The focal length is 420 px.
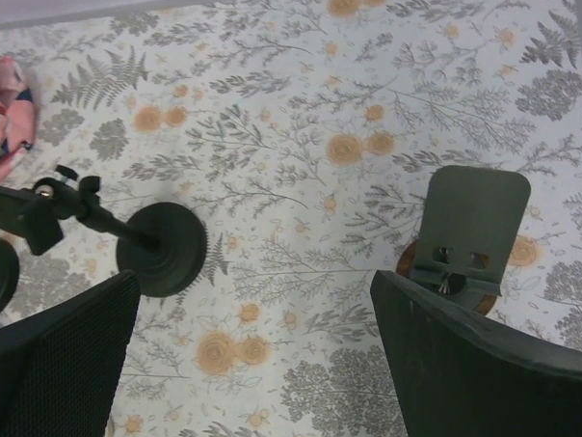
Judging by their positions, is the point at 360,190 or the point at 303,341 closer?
the point at 303,341

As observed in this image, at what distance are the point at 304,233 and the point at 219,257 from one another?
0.326 feet

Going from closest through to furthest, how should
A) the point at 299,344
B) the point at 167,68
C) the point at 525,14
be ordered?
the point at 299,344 → the point at 525,14 → the point at 167,68

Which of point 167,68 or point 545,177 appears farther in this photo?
point 167,68

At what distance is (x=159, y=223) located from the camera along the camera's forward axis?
47.3cm

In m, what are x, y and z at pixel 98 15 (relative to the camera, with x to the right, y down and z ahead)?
(-0.293, -0.309, 0.615)

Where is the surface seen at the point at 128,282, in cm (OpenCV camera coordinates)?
(-5.3, 2.1, 13.2)

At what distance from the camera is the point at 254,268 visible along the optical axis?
1.497 ft

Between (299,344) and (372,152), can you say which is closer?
(299,344)

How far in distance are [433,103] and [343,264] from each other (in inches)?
8.13

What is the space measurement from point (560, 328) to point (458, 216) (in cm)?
16.5

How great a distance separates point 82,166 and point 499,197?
0.489 m

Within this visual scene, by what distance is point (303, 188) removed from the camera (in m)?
0.474

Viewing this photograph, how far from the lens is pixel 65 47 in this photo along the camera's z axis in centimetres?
61.0

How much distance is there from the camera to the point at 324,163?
1.570ft

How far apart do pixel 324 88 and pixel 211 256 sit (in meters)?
0.241

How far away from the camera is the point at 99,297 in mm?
108

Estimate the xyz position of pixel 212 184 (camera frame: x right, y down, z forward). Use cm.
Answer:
(-9.5, -4.0, 49.6)

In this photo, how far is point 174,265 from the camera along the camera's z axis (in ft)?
1.502

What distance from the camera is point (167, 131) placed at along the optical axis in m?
0.530

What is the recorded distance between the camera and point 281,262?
45.3cm

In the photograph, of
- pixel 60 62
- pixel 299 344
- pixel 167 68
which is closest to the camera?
pixel 299 344

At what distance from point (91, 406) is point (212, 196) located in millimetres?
399
